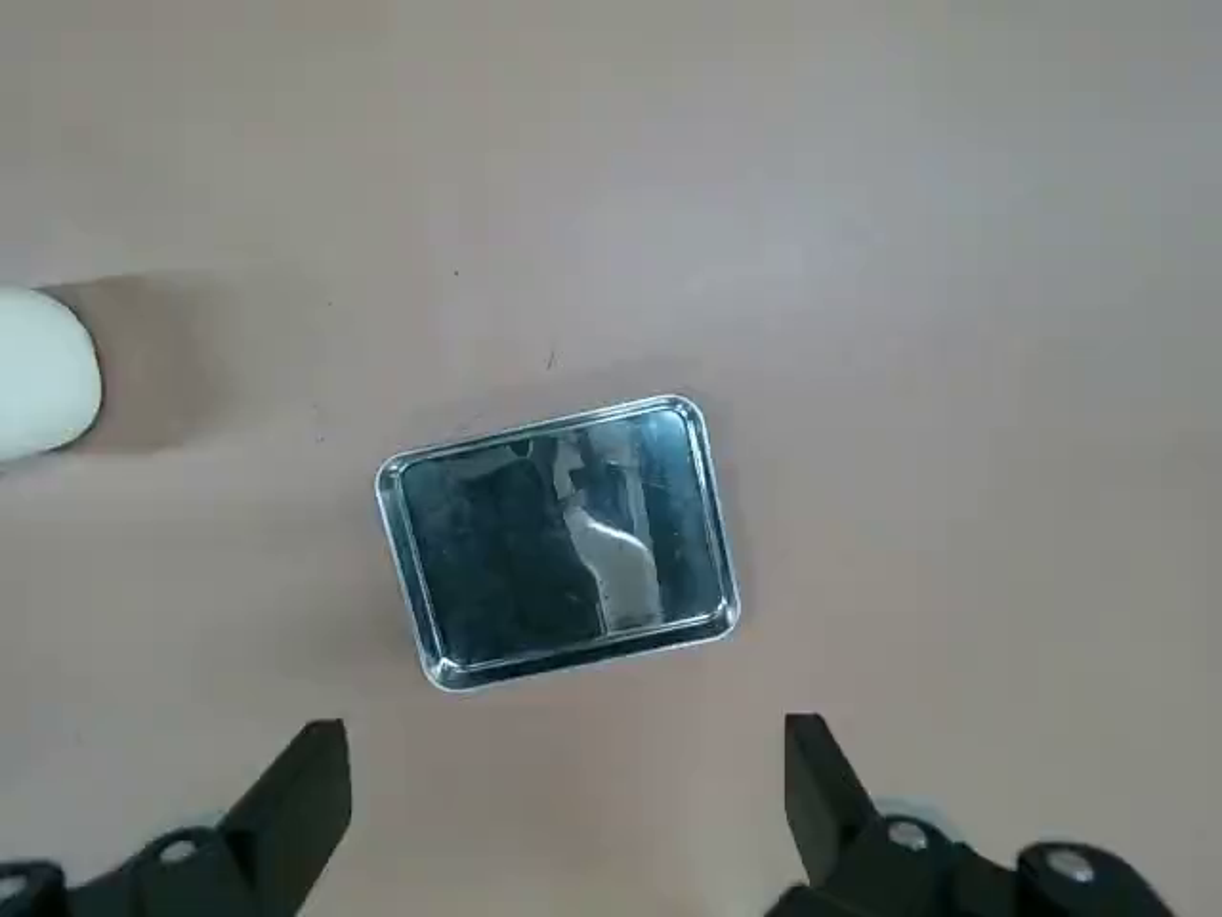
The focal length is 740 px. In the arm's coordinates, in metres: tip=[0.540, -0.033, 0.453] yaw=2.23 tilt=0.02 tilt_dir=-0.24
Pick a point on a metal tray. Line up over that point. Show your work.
Metal tray: pixel (558, 543)
Going straight down, the gripper lands at: (611, 461)
Offset right in the picture: about -0.043 m
Offset up in the picture: about -0.068 m
Picture right, in the arm's axes = (cos(yaw), sin(yaw)) = (cos(2.23), sin(2.23)) = (-0.612, 0.790)
Picture up, in the arm's axes = (-sin(yaw), cos(yaw)) = (-0.790, -0.612)
Move = offset right * picture right + offset up * picture up = -0.043 * (-0.612, 0.790) + (-0.068) * (-0.790, -0.612) = (0.080, 0.008) m
Goal = tip + move = (0.540, -0.033) + (0.080, 0.008) = (0.620, -0.025) m
Distance to move = sqrt(0.080^2 + 0.008^2) = 0.080 m
Lined up to begin with (within 0.02 m)? 0.080 >= 0.02, so no
